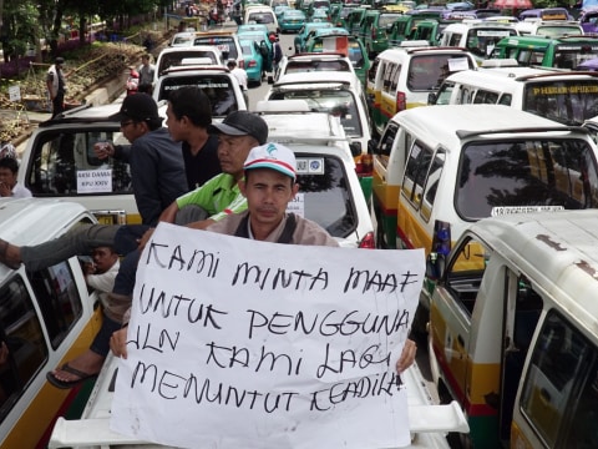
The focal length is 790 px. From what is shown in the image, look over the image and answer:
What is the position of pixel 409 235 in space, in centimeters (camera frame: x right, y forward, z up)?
(105, 751, -10)

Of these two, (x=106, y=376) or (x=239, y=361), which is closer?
(x=239, y=361)

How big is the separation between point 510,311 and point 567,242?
0.72 metres

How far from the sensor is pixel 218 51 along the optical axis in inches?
710

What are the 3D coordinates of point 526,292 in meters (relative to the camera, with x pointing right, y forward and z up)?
(1.39, 4.83, -0.42)

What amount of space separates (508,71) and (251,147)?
7872mm

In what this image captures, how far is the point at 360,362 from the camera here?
9.52ft

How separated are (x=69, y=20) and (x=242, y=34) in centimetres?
1369

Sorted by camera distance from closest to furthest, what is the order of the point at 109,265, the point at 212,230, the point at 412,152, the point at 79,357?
the point at 212,230 → the point at 79,357 → the point at 109,265 → the point at 412,152

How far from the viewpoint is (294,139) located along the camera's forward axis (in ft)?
21.1

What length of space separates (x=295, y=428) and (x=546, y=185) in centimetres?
436

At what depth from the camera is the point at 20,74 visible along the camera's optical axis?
2372 cm

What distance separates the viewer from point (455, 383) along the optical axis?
478 centimetres

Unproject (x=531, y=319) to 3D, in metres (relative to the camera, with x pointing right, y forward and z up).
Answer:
(1.38, 4.68, -0.57)

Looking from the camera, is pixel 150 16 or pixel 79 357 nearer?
pixel 79 357

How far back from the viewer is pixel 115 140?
794 cm

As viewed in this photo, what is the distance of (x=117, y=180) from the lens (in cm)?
751

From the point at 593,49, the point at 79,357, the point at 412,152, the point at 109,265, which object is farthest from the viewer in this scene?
the point at 593,49

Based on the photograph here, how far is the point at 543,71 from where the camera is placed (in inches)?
433

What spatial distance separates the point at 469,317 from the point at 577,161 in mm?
2339

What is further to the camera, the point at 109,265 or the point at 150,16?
the point at 150,16

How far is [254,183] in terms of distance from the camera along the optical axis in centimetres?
337

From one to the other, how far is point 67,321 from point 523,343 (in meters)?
2.78
